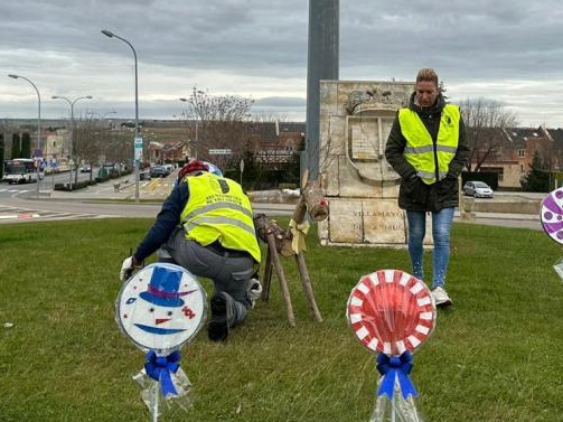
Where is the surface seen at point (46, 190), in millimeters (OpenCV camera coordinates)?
(-16648, -1404, 58533)

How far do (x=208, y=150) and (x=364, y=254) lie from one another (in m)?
42.6

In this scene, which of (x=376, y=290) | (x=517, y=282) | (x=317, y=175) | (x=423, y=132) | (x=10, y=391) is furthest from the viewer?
(x=317, y=175)

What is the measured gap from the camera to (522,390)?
4.87m

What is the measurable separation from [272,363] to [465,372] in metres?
1.27

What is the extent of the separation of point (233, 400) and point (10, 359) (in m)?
1.76

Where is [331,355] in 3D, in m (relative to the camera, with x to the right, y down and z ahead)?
(0.35, 1.01, 5.66)

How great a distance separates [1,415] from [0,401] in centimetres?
23

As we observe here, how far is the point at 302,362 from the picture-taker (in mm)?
5505

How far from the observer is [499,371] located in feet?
17.2

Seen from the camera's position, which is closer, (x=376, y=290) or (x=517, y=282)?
(x=376, y=290)

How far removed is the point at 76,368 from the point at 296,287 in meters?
3.61

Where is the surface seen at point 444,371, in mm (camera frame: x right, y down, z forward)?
(1054, 1032, 5226)

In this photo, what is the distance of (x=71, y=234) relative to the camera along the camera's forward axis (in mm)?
14253

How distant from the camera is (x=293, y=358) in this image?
5585mm

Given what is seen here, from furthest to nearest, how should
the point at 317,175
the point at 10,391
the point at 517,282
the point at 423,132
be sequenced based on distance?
the point at 317,175 > the point at 517,282 > the point at 423,132 > the point at 10,391

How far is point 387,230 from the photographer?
12.4 metres

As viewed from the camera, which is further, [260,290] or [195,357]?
[260,290]

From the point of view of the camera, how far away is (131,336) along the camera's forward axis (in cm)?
385

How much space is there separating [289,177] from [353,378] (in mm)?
51269

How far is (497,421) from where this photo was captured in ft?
14.2

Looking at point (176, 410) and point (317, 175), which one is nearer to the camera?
point (176, 410)

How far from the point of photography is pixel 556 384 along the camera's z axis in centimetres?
503
